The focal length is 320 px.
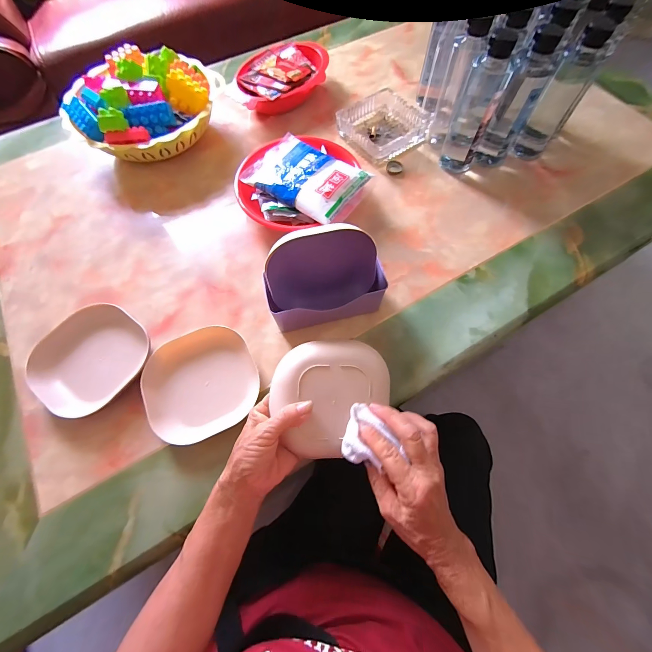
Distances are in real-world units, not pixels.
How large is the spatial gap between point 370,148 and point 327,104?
0.622ft

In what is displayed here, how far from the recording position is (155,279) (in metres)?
0.461

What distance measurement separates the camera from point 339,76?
2.142ft

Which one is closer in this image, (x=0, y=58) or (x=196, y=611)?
(x=196, y=611)

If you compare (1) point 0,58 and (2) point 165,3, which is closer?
(1) point 0,58

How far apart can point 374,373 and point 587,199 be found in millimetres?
468

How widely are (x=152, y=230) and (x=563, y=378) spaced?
103.5 cm

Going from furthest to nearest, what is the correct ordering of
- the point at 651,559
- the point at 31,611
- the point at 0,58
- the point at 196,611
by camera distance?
the point at 0,58 > the point at 651,559 > the point at 31,611 > the point at 196,611

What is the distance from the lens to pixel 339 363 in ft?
1.105

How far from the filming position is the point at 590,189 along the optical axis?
0.513 metres

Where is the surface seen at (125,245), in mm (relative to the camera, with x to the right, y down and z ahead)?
(-306, -123, 484)

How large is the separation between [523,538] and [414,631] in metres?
0.537

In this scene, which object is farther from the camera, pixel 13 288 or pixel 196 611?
pixel 13 288

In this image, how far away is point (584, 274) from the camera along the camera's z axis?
0.451m

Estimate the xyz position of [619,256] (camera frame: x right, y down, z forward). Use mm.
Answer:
(438, -104, 473)

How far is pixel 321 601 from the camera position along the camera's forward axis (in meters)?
0.333

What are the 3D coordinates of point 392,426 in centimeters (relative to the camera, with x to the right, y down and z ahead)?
(6.4, 9.7, 30.6)

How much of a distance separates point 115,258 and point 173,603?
43.5 centimetres

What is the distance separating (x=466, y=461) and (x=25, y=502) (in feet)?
1.882

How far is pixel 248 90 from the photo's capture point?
573mm

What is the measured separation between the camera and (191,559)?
0.286 meters

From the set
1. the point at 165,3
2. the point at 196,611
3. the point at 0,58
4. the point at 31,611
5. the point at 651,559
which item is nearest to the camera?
the point at 196,611

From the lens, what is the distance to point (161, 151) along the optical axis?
509mm
